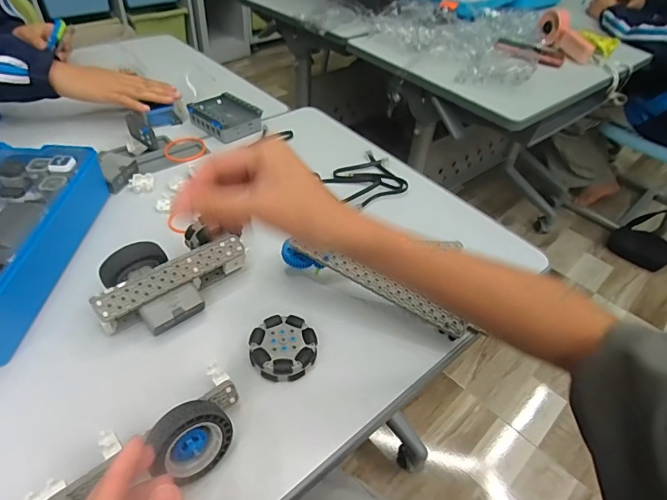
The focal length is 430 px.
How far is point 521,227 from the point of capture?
5.126 ft

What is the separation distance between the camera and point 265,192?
301 mm

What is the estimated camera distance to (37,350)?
1.291 feet

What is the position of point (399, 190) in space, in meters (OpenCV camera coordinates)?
(0.094, -0.086, 0.616)

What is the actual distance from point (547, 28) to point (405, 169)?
0.750 m

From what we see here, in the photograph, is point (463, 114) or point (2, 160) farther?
point (463, 114)

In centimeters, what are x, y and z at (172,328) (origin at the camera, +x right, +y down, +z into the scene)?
(-16.0, 7.8, 42.9)

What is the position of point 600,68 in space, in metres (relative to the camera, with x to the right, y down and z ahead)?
(0.632, -0.430, 1.022)

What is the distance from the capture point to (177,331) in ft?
1.408

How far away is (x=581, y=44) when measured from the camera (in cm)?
102.2

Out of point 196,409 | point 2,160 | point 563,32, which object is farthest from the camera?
point 563,32

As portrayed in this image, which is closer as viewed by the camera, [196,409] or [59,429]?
[196,409]

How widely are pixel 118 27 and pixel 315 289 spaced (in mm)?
1078

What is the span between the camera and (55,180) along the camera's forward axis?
0.476 meters

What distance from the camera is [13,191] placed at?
48.0cm

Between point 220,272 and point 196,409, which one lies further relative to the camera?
point 220,272

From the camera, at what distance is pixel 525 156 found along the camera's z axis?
62.55 inches

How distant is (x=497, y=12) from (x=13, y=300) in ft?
3.966

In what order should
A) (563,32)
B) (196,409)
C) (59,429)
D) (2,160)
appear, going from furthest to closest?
(563,32)
(2,160)
(59,429)
(196,409)

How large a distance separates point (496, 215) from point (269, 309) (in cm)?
135.7

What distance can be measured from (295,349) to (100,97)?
512 millimetres

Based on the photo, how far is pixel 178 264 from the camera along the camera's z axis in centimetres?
43.1

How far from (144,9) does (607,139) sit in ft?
6.676
